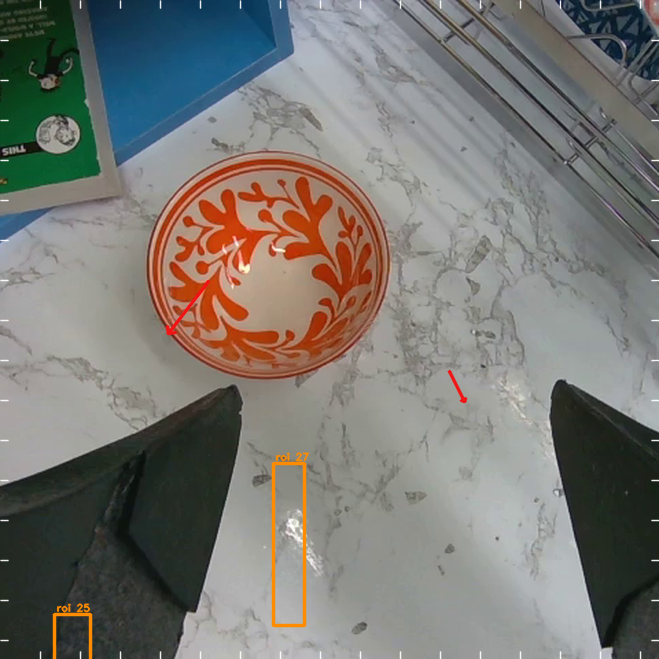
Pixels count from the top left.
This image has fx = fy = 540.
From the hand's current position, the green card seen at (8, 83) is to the left.
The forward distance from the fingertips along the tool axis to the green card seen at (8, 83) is 20.9cm.
